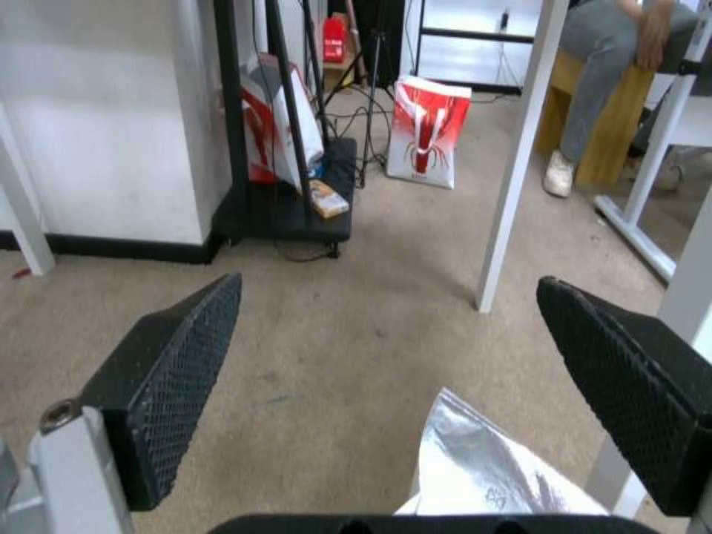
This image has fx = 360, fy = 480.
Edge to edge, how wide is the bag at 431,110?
26 centimetres
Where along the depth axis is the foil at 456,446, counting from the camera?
37 centimetres
